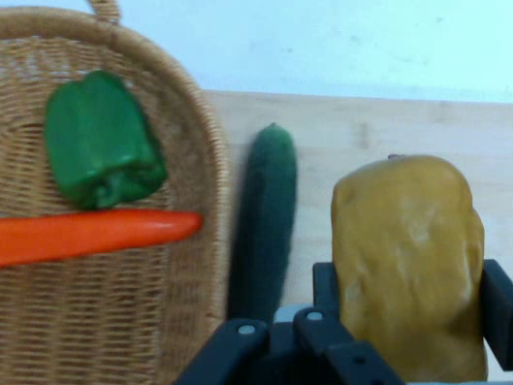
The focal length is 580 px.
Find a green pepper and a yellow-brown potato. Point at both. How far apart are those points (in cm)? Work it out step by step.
Green pepper: pixel (100, 141), depth ≈ 37.1 cm
Yellow-brown potato: pixel (409, 254), depth ≈ 17.7 cm
Offset in the image plane ≈ 17.3 cm
Depth offset = 37.1 − 17.7 = 19.4 cm
Distance = √(offset in the image plane² + depth offset²) = √(17.3² + 19.4²) = 26.0 cm
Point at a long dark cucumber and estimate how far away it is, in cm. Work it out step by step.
Location: (264, 225)
Edges: (236, 219), (293, 226)
Apparent size = √((293 − 236)² + (226 − 219)²) = 57 px
Real size ≈ 4.0 cm
Depth = focal length × real size ÷ apparent size = 580 × 4.0 ÷ 57 = 40.7 cm
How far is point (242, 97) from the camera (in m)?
0.47
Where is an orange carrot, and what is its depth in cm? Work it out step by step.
Location: (92, 235)
Edges: (98, 211), (102, 252)
Apparent size = √((102 − 98)² + (252 − 211)²) = 41 px
Real size ≈ 2.8 cm
Depth = focal length × real size ÷ apparent size = 580 × 2.8 ÷ 41 = 39.6 cm
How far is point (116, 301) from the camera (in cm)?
40.6
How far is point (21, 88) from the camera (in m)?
0.43
